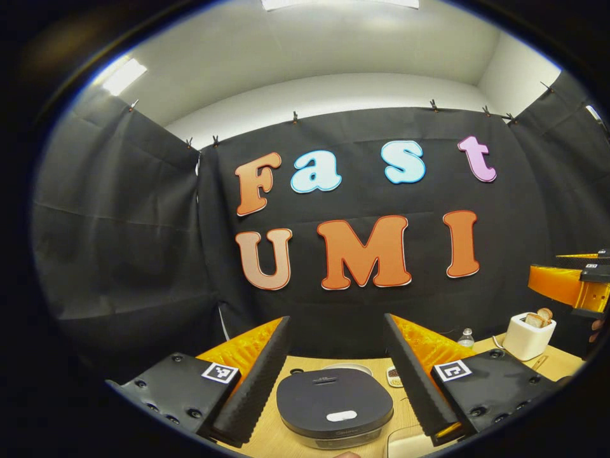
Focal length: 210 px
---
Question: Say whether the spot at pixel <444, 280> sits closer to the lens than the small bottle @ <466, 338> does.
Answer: No.

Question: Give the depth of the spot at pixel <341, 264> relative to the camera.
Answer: It's roughly 78.7 centimeters from the lens.

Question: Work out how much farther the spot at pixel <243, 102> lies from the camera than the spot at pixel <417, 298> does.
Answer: Around 64.3 centimeters deeper.

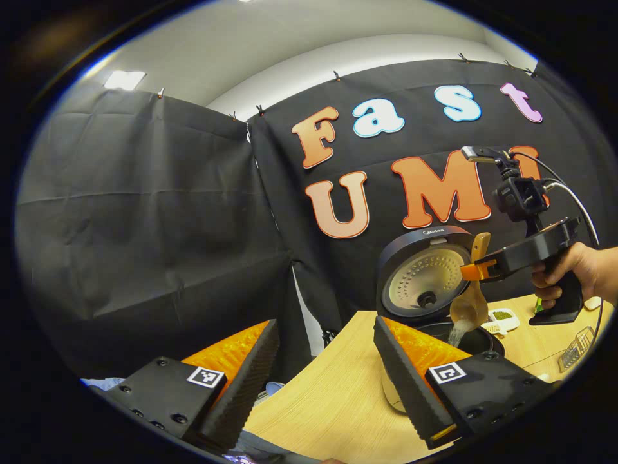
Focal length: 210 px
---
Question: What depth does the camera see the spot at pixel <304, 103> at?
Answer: Roughly 97.6 centimeters from the viewpoint.

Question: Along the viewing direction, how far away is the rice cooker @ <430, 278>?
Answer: Around 35.1 centimeters.

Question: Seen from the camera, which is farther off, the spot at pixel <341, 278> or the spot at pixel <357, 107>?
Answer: Farther: the spot at pixel <341, 278>

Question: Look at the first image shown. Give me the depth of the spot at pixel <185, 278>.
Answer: Approximately 89.2 centimeters.

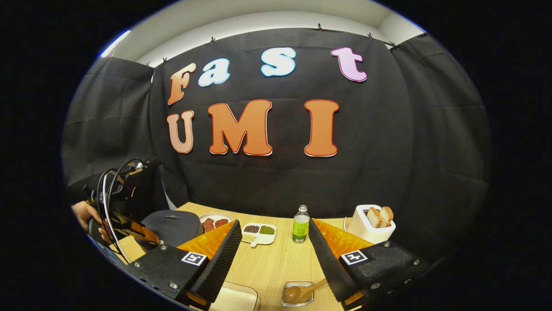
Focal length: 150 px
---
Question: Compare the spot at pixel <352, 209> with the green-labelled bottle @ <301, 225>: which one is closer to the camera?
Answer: The green-labelled bottle @ <301, 225>, it seems.

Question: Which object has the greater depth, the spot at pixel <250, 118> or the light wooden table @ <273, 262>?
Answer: The farther one is the spot at pixel <250, 118>.

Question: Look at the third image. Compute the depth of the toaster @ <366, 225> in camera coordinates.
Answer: It's 36.2 centimeters away.

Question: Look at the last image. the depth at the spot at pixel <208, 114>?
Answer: Somewhere near 73.5 centimeters.

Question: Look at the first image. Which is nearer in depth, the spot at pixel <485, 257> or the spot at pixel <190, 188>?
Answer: Pretty sure it's the spot at pixel <485, 257>.

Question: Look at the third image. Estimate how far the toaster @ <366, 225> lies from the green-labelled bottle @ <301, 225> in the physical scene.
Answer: Straight line: 23.9 centimeters.

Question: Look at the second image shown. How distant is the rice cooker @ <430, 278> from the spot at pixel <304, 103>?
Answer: About 117.1 centimeters apart.

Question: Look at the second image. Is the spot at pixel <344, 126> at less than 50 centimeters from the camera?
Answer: No.

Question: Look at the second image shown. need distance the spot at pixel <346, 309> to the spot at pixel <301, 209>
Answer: Approximately 70.6 centimeters.

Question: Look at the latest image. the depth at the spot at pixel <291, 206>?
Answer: Close to 74.5 centimeters.

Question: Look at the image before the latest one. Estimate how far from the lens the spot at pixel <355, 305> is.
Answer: Its depth is about 105.6 centimeters.

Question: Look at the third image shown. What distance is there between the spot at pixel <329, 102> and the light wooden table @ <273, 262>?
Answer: About 82.0 centimeters.

